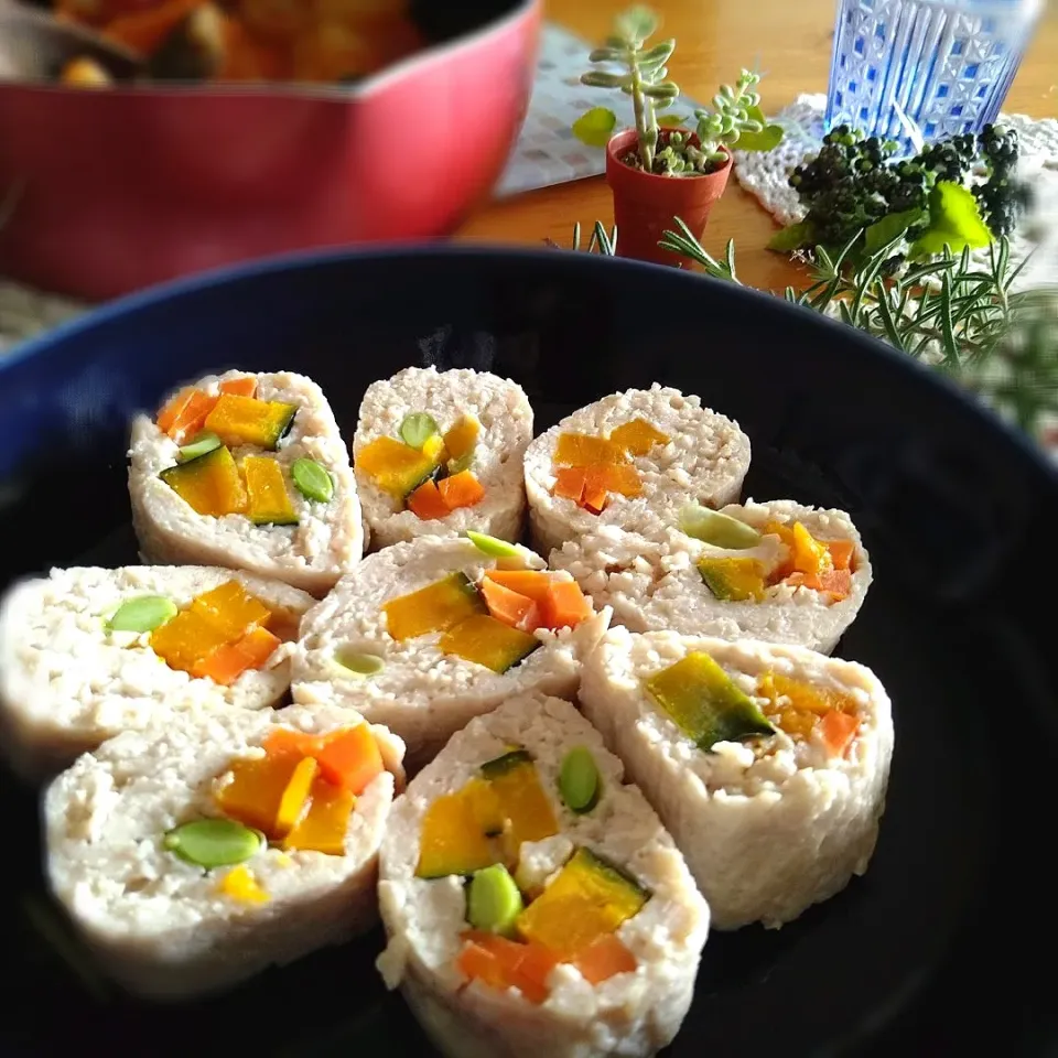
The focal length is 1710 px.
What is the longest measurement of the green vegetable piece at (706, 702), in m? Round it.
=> 0.02
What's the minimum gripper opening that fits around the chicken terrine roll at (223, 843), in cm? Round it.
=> 5
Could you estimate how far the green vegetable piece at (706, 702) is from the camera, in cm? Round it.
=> 26
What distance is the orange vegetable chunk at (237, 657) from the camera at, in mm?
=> 272
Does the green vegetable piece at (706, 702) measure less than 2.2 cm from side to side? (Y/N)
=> Y
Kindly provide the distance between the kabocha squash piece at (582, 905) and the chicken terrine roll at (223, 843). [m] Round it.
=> 0.05
